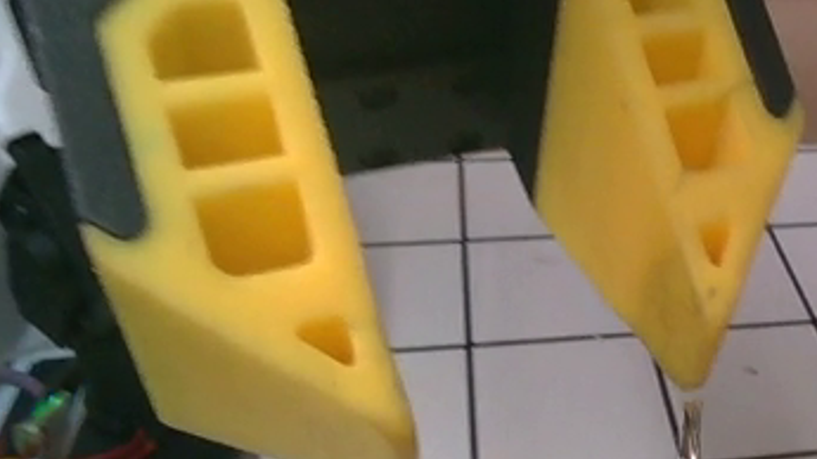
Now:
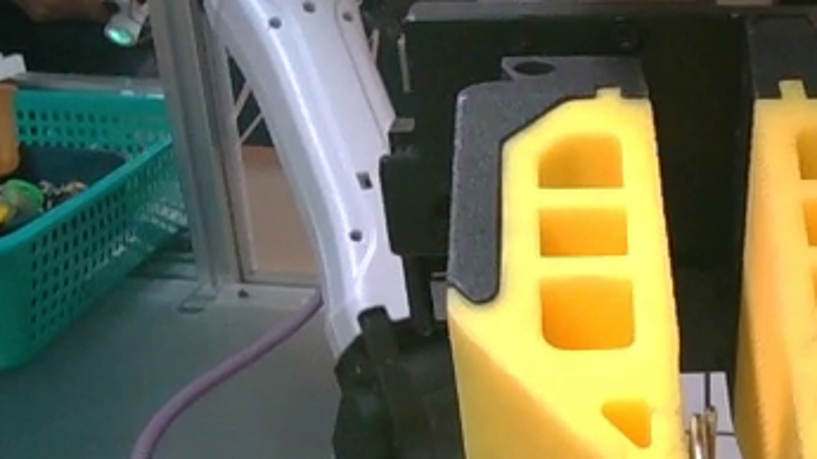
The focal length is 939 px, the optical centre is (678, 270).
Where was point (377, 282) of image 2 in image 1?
[22, 107]
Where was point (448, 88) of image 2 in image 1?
moved
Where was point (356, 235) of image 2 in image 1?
out of view
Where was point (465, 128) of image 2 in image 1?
moved
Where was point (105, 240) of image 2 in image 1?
out of view
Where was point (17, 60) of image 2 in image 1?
out of view
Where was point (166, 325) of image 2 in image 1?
out of view
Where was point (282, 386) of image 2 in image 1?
out of view
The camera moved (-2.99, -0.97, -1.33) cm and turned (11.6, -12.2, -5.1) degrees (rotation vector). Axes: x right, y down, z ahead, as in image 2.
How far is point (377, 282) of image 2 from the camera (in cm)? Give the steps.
In image 1: (22, 107)
Lens distortion: too large to triangulate
Depth by eye ~ 41.1 cm
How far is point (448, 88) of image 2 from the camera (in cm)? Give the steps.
In image 1: it moved, so can't triangulate
Depth by eye ~ 14.4 cm
